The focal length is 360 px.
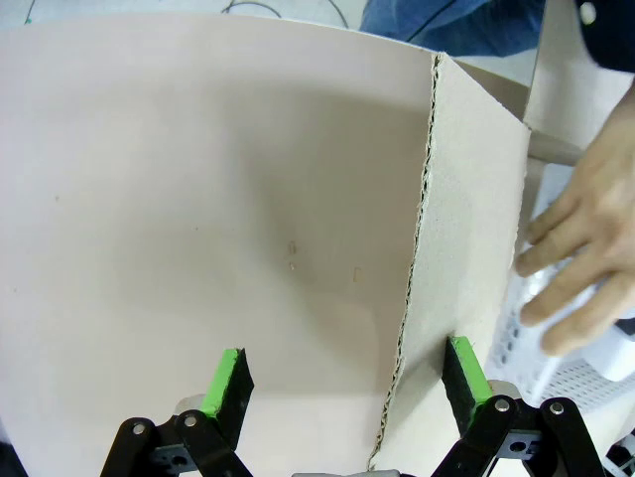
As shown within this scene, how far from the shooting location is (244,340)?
0.279 metres

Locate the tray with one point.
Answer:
[578, 384]

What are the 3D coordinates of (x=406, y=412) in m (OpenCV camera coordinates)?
(0.035, 0.067, 0.129)

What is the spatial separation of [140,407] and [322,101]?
11.85 inches

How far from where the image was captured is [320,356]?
0.296m

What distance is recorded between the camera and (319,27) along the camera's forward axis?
0.775ft

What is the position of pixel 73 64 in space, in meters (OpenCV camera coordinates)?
(-0.184, -0.136, 0.204)

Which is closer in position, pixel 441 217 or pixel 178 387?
pixel 441 217

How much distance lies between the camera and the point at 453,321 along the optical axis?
0.136 metres

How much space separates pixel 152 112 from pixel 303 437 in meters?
0.311

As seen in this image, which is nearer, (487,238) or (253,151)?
(487,238)

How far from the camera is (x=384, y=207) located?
27.7cm

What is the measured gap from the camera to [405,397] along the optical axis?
12.5cm

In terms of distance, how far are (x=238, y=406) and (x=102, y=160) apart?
0.207m

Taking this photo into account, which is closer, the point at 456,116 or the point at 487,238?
the point at 456,116

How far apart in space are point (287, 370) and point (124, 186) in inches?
7.75

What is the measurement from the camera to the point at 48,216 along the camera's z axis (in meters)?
0.225

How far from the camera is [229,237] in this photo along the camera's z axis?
0.849 ft
